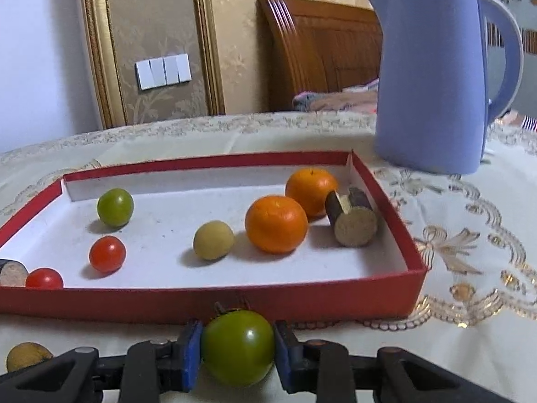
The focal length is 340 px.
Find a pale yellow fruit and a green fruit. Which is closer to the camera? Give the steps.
Pale yellow fruit: at (214, 240), depth ≈ 23.1 cm
Green fruit: at (115, 207), depth ≈ 28.5 cm
Comparison: 23.1 < 28.5
Closer: pale yellow fruit
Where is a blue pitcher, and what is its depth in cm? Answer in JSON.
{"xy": [431, 90], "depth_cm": 30.9}
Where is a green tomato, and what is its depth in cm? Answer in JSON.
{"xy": [237, 353], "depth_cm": 12.3}
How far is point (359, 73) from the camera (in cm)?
129.2
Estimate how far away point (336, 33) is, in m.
1.185
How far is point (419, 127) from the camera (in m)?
0.335
